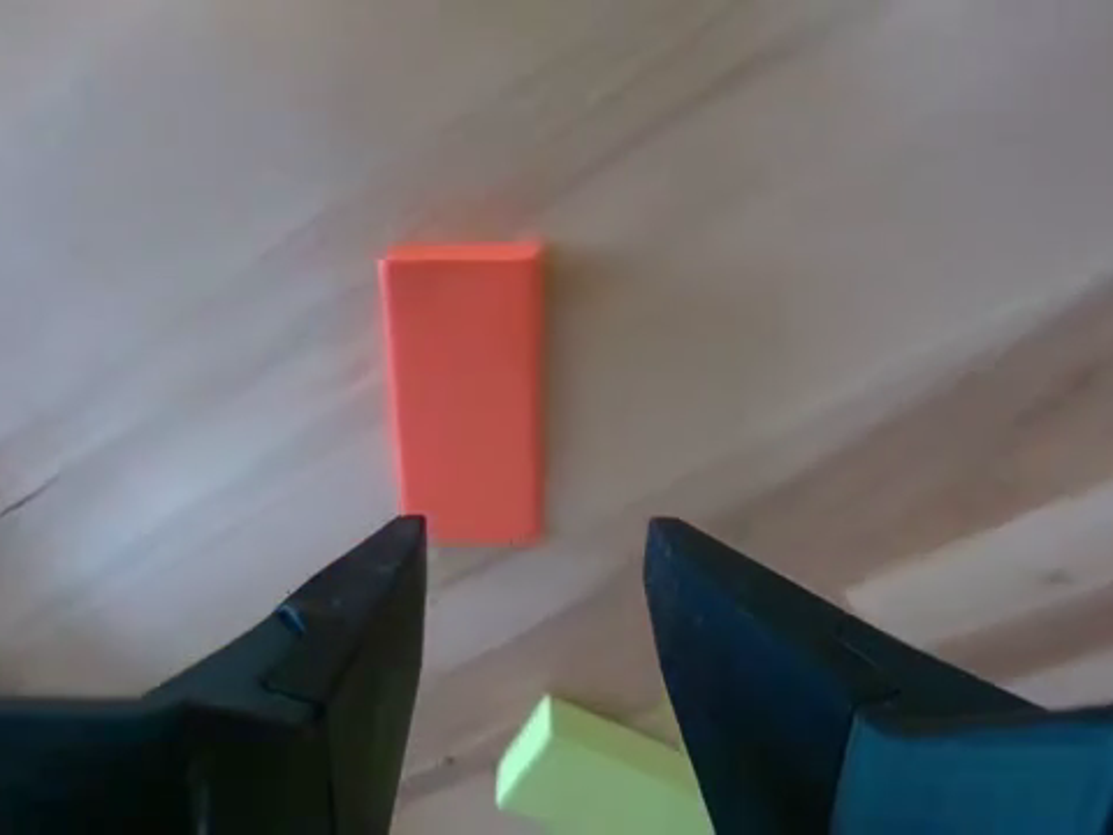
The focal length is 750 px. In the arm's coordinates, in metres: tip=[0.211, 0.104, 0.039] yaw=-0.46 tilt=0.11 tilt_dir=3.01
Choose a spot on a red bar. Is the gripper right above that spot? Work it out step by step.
Red bar: pixel (464, 388)
Spot straight below the gripper: (555, 417)
Gap right in the image ≈ -0.017 m
Gap up in the image ≈ 0.010 m
Image right, in the arm's axes = (cos(yaw), sin(yaw)) = (cos(-0.46), sin(-0.46)) = (0.896, -0.444)
Image up, in the arm's axes = (-sin(yaw), cos(yaw)) = (0.444, 0.896)
Move = gap right × image right + gap up × image up = -0.017 × (0.896, -0.444) + 0.010 × (0.444, 0.896) = (-0.011, 0.017) m
Goal = tip + move = (0.211, 0.104) + (-0.011, 0.017) = (0.200, 0.121) m
Length of the move = √((-0.011)² + 0.017²) = 0.02025 m
Lined up (within 0.02 m)? 0.02025 ≥ 0.02, so no
